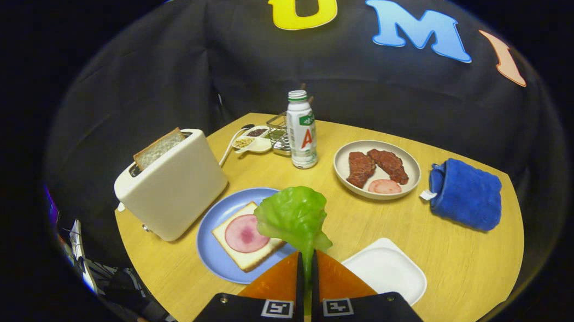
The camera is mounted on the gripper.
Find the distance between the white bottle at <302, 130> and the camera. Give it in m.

0.348m

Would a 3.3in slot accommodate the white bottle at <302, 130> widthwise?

yep

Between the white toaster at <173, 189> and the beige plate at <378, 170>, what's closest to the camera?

the white toaster

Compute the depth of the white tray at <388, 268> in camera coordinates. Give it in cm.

20.4cm

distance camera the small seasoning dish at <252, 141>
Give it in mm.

524mm

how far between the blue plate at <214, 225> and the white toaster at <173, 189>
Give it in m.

0.109m

